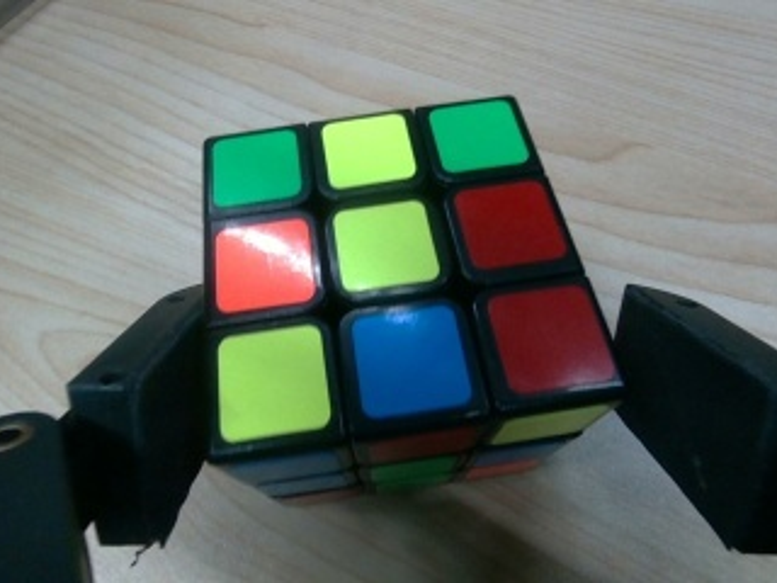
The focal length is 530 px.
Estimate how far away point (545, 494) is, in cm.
11.5
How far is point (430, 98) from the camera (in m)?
0.171
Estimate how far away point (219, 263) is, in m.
0.074
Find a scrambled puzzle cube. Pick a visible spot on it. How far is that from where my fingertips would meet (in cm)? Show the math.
Where the fingertips would meet: pixel (410, 321), depth: about 11.2 cm
Scrambled puzzle cube: pixel (409, 365), depth: about 6.6 cm
Ahead = object depth - fingertip depth = 6.6 - 11.2 = -4.6 cm
Right of the fingertips: about -0.4 cm
Down from the fingertips: about 0.3 cm
Straight-line distance = sqrt(ahead^2 + right^2 + down^2) = sqrt((-4.6)^2 + (-0.4)^2 + 0.3^2) = 4.6 cm
